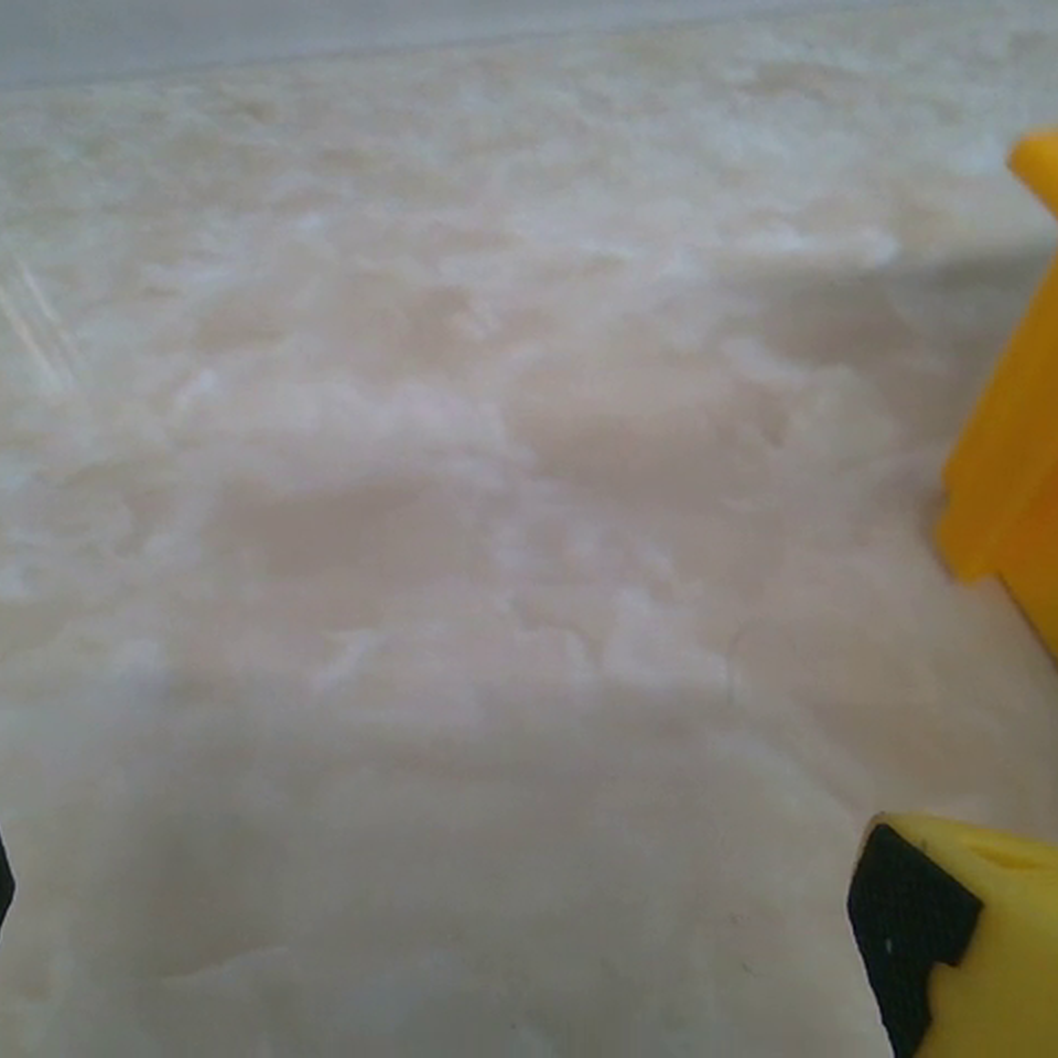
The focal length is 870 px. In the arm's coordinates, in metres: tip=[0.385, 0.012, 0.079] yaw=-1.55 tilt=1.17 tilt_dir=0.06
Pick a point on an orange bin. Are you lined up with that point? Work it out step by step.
Orange bin: pixel (1039, 474)
Spot straight below the gripper: (458, 1001)
Gap right in the picture ≈ 0.109 m
Gap up in the picture ≈ 0.074 m
Picture right, in the arm's axes = (cos(yaw), sin(yaw)) = (cos(-1.55), sin(-1.55)) = (0.021, -1.000)
Picture up, in the arm's axes = (-sin(yaw), cos(yaw)) = (1.000, 0.021)
Move = gap right * picture right + gap up * picture up = 0.109 * (0.021, -1.000) + 0.074 * (1.000, 0.021) = (0.076, -0.107) m
Goal = tip + move = (0.385, 0.012) + (0.076, -0.107) = (0.461, -0.095) m
Length of the move = sqrt(0.076^2 + (-0.107)^2) = 0.131 m
Lined up (within 0.02 m)? 0.131 >= 0.02, so no
